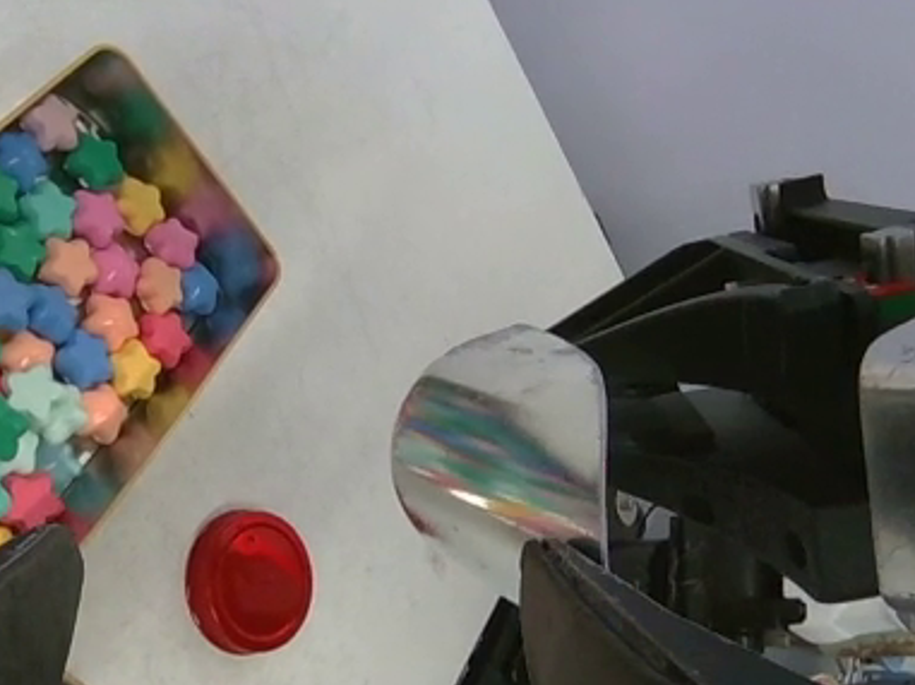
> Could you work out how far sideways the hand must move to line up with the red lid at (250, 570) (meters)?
0.03 m left
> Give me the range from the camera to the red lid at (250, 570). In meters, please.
0.41 m
